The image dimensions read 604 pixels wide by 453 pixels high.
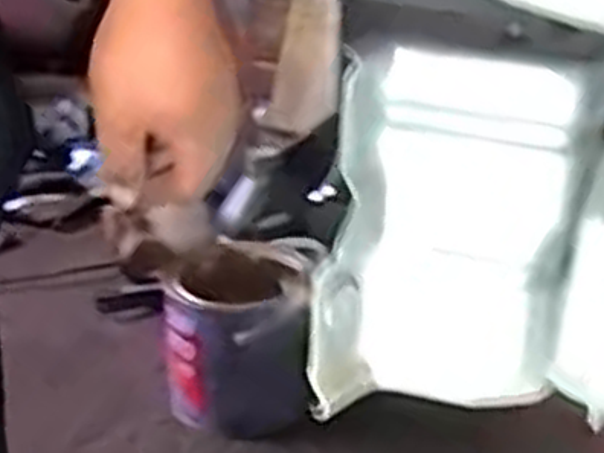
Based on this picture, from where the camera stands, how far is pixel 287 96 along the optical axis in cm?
197.1

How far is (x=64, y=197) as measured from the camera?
1771mm

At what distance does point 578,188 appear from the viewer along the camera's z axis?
38.3 cm

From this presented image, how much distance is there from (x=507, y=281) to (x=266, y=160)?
100.6 cm

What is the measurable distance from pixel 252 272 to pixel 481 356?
33.35 inches

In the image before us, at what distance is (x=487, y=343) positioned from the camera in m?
0.414

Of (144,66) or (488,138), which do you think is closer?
(488,138)

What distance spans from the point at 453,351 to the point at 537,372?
0.032m

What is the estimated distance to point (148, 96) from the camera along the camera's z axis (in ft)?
1.961

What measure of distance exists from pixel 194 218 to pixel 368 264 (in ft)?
3.810

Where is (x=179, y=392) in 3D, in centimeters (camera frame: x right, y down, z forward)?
(-13.2, 17.9, 121.9)

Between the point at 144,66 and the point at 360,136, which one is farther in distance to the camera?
the point at 144,66

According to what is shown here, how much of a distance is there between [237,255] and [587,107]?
0.902 metres

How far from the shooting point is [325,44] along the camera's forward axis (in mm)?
1861

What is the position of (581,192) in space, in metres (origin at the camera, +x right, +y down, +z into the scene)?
(0.094, -0.011, 0.383)

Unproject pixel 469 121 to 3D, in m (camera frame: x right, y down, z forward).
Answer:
(0.056, -0.035, 0.383)

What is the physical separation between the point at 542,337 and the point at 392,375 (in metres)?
0.059

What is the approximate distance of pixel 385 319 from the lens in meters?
0.422

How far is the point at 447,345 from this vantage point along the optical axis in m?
0.417

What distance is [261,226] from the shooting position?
53.58 inches
